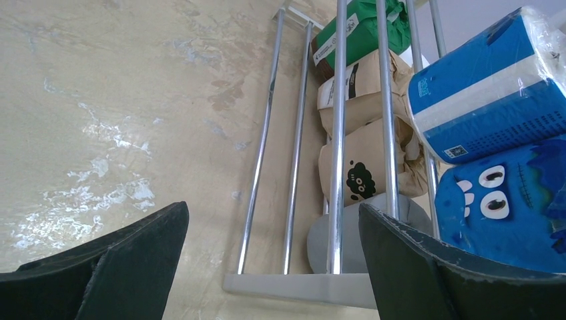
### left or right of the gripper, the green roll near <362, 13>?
Right.

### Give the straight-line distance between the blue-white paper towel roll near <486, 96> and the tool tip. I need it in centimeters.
19.5 cm.

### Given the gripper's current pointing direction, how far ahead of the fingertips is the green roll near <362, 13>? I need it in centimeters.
33.1 cm.

